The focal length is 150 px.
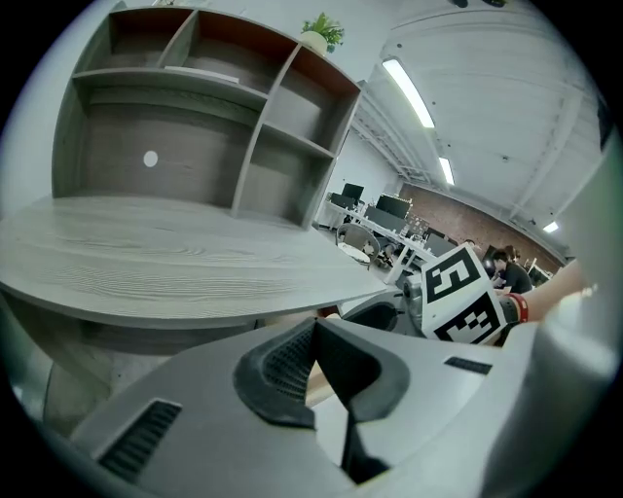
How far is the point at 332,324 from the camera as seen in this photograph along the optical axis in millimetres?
95

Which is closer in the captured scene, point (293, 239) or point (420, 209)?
point (293, 239)

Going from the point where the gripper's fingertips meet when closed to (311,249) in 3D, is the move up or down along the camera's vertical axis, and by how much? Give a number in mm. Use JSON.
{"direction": "up", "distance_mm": 50}

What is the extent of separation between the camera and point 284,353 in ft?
0.23

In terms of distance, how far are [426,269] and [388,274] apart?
227.0 cm

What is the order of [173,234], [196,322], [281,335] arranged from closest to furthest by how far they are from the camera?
[281,335] < [196,322] < [173,234]

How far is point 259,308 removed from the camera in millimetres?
157

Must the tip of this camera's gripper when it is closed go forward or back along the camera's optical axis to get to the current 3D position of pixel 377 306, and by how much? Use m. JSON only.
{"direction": "forward", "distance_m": 0.081}

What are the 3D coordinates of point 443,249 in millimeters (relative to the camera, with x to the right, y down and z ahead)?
(1684, 18, 1497)

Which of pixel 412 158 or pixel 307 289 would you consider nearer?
pixel 307 289

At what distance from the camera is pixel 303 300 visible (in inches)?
7.79

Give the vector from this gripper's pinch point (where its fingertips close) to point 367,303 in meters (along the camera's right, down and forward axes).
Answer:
(0.077, 0.030, 0.094)

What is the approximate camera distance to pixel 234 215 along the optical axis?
0.38 m

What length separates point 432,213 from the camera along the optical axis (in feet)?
11.98

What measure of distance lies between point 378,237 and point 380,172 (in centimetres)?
244.6

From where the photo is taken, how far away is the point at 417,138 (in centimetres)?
223.3

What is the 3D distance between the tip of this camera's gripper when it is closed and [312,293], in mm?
111

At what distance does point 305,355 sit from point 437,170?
16.100 ft

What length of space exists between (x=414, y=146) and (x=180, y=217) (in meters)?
4.18

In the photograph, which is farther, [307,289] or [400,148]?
[400,148]

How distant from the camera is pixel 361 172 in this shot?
3.62m

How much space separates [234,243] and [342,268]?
0.24 m

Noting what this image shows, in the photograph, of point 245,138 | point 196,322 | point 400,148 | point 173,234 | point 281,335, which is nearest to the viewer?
point 281,335

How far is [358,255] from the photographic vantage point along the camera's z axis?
1526 millimetres

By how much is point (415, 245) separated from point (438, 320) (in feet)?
7.14

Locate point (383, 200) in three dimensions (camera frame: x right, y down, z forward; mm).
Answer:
(1268, -832, 2366)

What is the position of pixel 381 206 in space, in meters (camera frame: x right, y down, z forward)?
(1.231, -0.728, 2.384)
